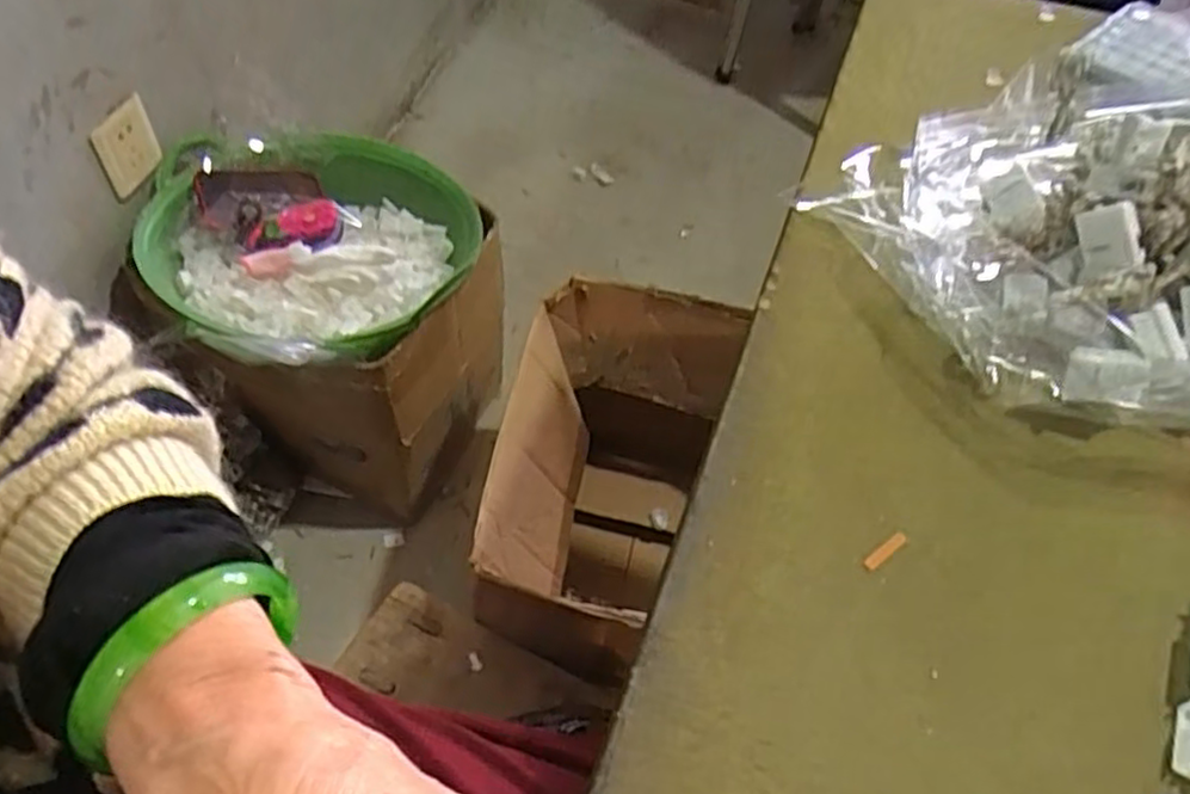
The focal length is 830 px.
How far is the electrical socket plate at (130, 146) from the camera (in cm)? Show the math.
Endpoints: (136, 92), (119, 201)
Physical size ≈ 12.6 cm
Apparent size = √((136 − 119)² + (201 − 92)²) = 110 px
Distance from the camera = focal length × physical size ÷ apparent size = 830 × 12.6 ÷ 110 = 95.1 cm
